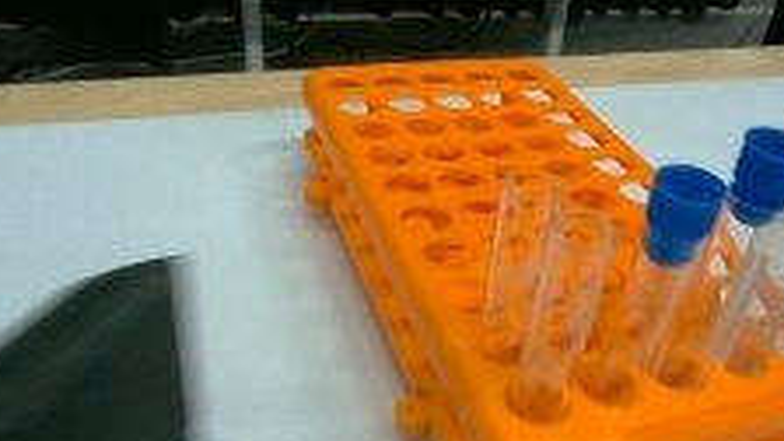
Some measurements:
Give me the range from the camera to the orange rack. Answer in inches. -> About 13.0 inches.
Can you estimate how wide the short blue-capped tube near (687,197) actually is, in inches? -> About 0.6 inches.
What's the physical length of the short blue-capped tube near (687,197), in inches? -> About 0.9 inches.
